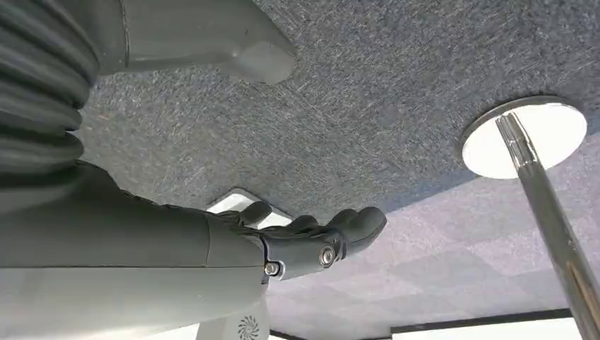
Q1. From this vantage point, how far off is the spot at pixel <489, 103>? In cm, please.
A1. Around 84.4 centimetres.

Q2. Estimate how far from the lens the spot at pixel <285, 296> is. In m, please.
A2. It's about 2.192 metres away.

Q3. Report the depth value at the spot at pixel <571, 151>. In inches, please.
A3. Somewhere near 35.1 inches.

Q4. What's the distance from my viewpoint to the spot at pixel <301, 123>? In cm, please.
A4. 94.8 centimetres or so.

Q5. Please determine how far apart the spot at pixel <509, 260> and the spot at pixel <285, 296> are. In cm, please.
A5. My estimate is 141.1 centimetres.

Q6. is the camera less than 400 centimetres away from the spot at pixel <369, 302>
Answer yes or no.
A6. yes

